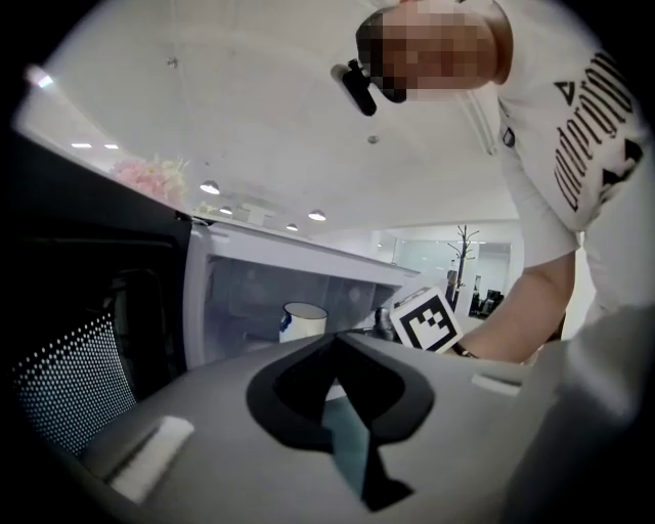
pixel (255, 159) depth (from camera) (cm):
370
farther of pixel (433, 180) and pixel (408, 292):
pixel (433, 180)
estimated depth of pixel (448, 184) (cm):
240
